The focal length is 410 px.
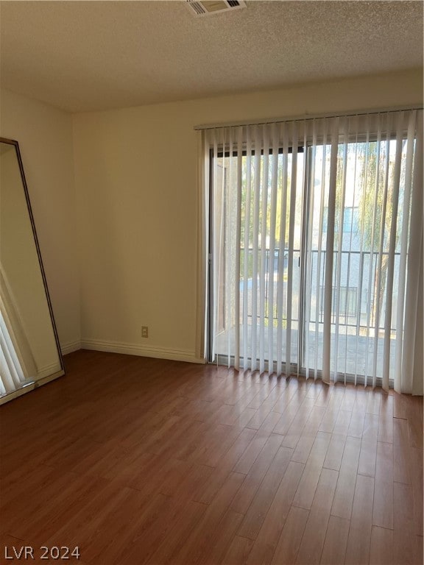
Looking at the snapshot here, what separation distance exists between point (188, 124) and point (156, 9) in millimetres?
1713

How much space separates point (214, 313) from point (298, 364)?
952 mm

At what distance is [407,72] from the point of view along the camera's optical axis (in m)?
3.22

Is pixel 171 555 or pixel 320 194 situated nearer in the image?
pixel 171 555

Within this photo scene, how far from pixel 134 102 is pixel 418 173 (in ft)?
8.84

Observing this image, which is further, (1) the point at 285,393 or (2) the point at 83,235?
(2) the point at 83,235

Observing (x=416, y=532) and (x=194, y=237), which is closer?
(x=416, y=532)

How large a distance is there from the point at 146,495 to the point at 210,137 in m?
3.07

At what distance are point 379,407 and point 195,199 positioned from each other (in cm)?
249

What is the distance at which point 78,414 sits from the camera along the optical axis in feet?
10.1

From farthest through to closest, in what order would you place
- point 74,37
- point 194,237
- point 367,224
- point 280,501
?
point 194,237 → point 367,224 → point 74,37 → point 280,501

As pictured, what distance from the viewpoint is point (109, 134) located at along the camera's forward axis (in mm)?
4316

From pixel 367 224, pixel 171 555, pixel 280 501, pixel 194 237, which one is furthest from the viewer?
pixel 194 237

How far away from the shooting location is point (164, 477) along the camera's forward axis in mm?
2293

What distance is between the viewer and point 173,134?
4055mm

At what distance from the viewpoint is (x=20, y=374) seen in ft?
11.4

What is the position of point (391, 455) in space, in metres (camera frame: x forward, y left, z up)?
(2.51, -1.11, -1.06)

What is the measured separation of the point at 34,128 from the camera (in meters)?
3.96

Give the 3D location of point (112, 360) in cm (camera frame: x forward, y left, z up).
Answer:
(431, 105, -83)

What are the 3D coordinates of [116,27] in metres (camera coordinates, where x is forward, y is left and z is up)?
(2.47, 0.58, 1.55)

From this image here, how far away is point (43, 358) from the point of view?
374 centimetres

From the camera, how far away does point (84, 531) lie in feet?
6.20

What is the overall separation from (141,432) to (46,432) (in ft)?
2.14
